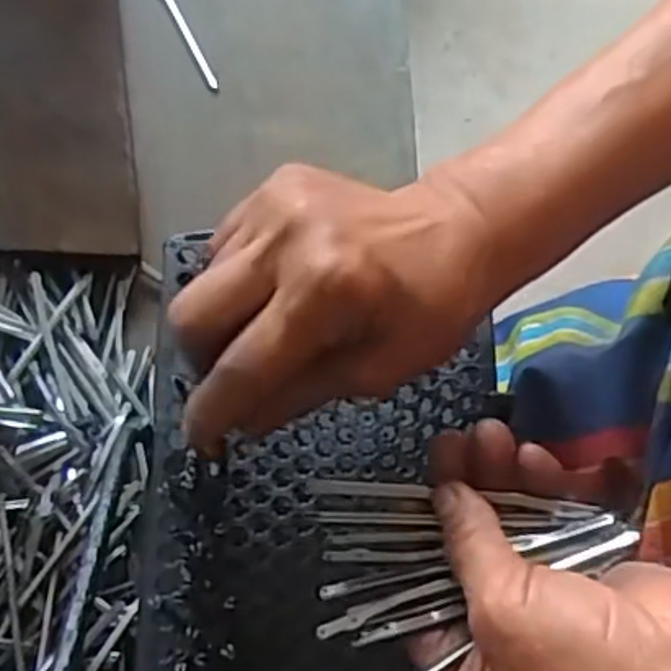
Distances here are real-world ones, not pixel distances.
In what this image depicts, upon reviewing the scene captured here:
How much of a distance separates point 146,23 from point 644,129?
35.1 cm

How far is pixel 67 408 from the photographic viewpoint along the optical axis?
1.530ft

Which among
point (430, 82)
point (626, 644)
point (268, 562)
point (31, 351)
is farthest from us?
point (430, 82)

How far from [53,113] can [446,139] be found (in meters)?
0.68

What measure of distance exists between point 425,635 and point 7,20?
1.399 ft

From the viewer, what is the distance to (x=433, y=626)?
0.32m

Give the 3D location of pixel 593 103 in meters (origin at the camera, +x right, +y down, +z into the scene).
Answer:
(0.095, -0.085, 0.334)

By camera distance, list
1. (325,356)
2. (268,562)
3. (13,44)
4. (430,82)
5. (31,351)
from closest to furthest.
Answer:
(325,356) < (268,562) < (31,351) < (13,44) < (430,82)

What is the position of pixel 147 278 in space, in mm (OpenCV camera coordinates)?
(-102, -31, 499)

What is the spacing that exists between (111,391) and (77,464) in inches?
1.86

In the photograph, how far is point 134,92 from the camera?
0.54 meters

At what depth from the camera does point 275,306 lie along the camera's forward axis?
0.957 feet

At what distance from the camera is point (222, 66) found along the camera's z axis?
21.73 inches

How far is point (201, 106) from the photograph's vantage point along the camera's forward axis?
1.772ft

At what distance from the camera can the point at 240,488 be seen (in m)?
0.38

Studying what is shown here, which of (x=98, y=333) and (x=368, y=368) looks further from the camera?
(x=98, y=333)

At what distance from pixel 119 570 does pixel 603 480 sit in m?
0.23

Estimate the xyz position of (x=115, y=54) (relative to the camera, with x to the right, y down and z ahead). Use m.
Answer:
(-0.132, -0.168, 0.549)

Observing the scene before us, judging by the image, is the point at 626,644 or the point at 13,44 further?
the point at 13,44

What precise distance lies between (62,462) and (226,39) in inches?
11.01

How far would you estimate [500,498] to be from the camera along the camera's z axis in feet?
1.09

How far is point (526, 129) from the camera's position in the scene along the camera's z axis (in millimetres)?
342
